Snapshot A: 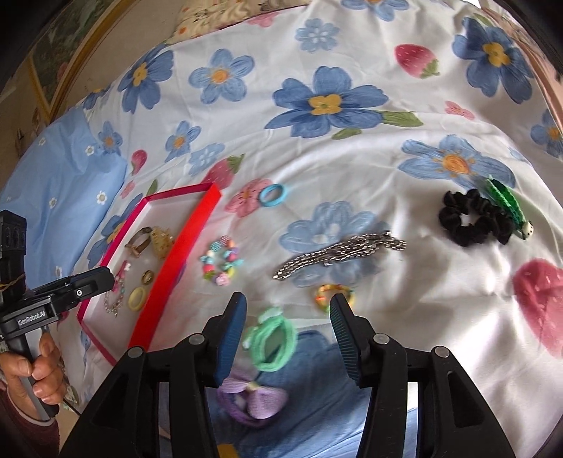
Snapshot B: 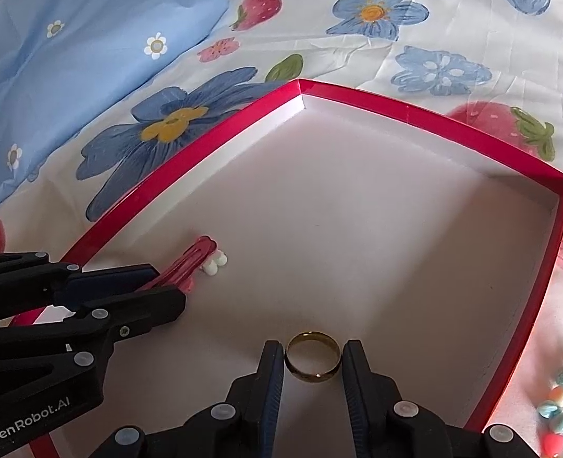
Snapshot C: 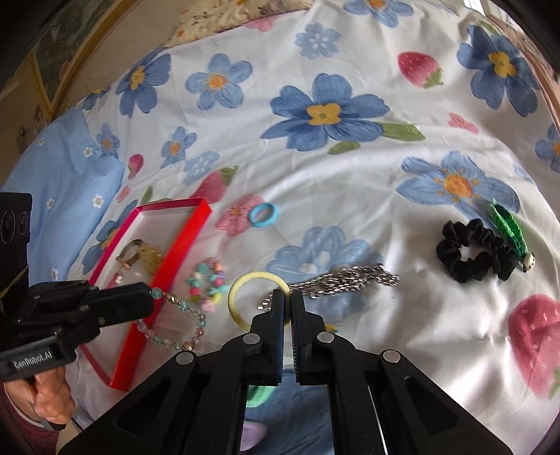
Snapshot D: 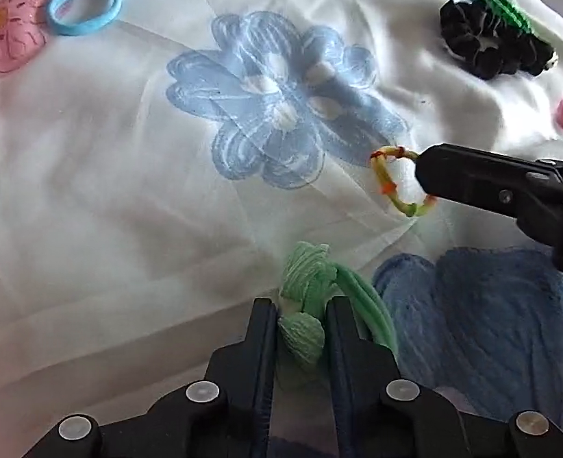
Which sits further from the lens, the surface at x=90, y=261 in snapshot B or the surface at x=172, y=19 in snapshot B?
The surface at x=172, y=19 in snapshot B is further away.

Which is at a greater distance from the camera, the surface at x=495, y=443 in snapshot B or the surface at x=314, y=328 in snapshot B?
The farther one is the surface at x=314, y=328 in snapshot B.

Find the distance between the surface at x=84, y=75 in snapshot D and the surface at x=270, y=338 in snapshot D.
They're about 5.6 inches apart.

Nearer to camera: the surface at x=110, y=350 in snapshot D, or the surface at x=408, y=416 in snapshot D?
The surface at x=408, y=416 in snapshot D is closest.

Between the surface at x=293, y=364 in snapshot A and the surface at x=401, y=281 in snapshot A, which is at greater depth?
The surface at x=401, y=281 in snapshot A is farther.

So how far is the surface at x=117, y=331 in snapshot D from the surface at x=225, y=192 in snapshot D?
Just about 2.6 inches.

